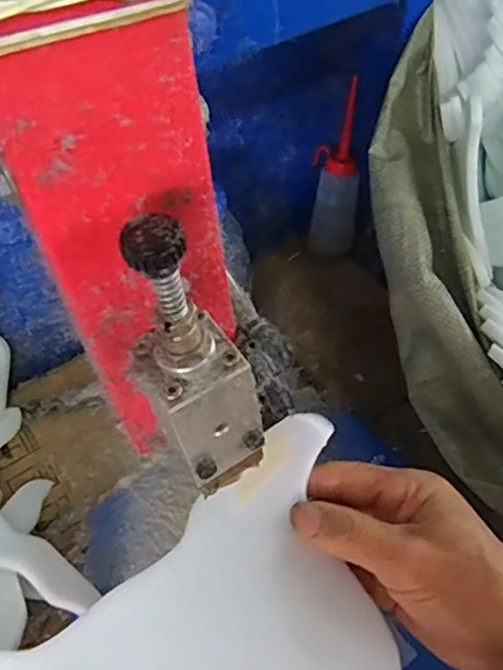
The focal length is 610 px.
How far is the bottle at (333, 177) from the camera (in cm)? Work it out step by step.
Edges: (355, 75), (343, 254)
Physical size ≈ 19.4 cm
Size in pixels = √((355 − 343)² + (254 − 75)²) = 179 px
Depth = focal length × physical size ÷ size in pixels = 610 × 19.4 ÷ 179 = 66.1 cm
